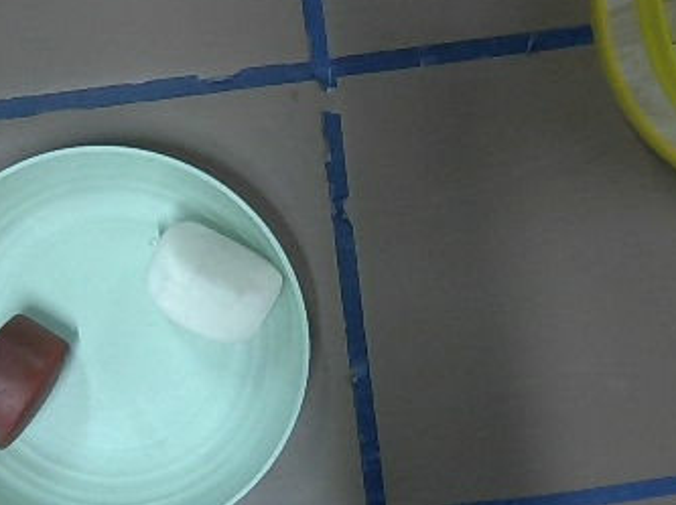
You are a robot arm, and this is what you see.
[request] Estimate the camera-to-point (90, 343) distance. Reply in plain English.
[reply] Measured from the camera, point (90, 343) is 476 mm away.
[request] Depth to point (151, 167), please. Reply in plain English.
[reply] Looking through the camera, point (151, 167) is about 455 mm away.
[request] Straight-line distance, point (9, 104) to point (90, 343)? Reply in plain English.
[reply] The Euclidean distance from point (9, 104) to point (90, 343) measures 129 mm.
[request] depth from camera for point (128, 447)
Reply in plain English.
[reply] Point (128, 447) is at a depth of 483 mm.
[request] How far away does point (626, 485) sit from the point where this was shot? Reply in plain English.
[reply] Seen from the camera, point (626, 485) lies at a depth of 513 mm.
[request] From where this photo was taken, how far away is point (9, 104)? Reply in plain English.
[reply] Point (9, 104) has a depth from the camera of 465 mm.
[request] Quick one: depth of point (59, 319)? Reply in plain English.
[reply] The camera is separated from point (59, 319) by 474 mm.
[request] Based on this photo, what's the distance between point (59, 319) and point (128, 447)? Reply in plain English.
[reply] Straight-line distance, point (59, 319) to point (128, 447): 76 mm.
